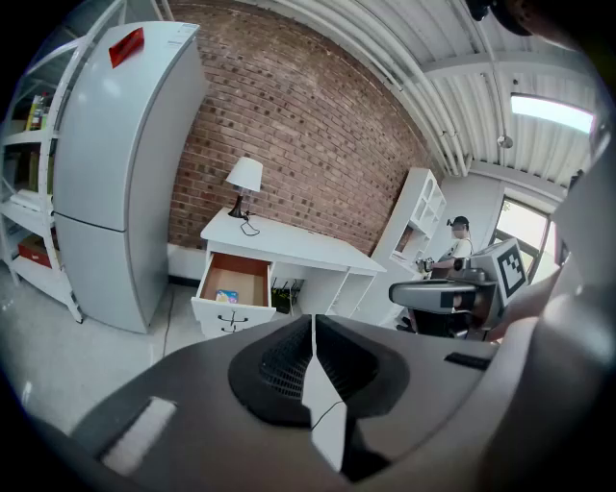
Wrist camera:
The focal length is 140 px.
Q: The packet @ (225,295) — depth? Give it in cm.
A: 58.9 centimeters.
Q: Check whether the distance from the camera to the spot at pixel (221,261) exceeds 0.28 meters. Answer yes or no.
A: Yes.
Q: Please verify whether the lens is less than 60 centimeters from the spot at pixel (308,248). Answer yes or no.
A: No.
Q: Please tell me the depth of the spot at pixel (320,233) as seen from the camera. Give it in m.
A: 1.446 meters.
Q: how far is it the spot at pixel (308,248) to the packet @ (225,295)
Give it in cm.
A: 50.4 centimeters.
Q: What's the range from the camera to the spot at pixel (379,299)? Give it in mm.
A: 1605 millimeters.
